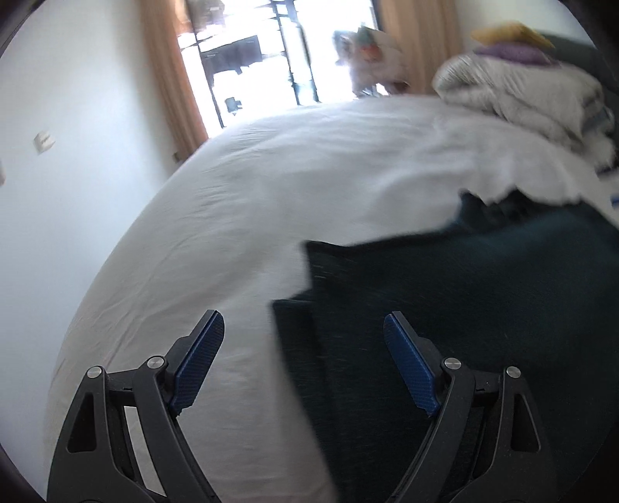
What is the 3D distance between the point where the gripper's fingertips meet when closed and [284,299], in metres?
0.048

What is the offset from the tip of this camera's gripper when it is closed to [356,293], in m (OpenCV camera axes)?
(0.035, -0.009, 0.031)

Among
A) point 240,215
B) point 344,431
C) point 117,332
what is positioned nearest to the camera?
point 344,431

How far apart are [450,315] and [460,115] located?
98.1cm

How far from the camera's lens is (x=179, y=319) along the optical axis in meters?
0.182

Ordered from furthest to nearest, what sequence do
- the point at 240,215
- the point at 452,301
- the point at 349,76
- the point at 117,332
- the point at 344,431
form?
the point at 349,76, the point at 240,215, the point at 117,332, the point at 452,301, the point at 344,431

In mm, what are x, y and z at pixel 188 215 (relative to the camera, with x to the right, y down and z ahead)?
(-170, -59, 319)

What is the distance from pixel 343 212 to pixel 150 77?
216.9 centimetres

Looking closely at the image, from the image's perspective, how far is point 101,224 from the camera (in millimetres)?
918

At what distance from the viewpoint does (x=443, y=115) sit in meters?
0.666

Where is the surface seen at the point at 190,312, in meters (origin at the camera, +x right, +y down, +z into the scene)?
(-0.099, 0.048, 0.188)

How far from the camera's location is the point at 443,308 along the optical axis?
5.50 inches

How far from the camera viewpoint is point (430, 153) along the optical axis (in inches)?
15.05

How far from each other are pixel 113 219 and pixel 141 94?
40.79 inches

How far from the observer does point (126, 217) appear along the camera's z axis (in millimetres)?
1122

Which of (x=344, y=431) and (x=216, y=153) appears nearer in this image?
(x=344, y=431)

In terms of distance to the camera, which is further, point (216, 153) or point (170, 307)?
point (216, 153)

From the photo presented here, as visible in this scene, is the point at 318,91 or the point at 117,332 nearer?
the point at 117,332

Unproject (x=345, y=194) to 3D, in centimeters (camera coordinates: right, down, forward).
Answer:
(5.1, -7.7, 29.5)

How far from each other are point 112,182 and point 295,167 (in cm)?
127.7

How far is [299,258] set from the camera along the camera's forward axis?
0.220 metres

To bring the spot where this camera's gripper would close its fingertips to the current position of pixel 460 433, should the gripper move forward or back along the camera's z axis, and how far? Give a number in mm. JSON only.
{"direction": "back", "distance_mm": 92}

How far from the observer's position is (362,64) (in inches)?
56.17

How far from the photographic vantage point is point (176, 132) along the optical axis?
1629 mm

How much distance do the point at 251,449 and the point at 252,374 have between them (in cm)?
5.1

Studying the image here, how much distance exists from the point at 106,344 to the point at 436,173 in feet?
1.552

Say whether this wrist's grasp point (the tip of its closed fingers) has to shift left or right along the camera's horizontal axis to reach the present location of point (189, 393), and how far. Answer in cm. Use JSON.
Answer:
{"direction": "left", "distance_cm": 4.0}
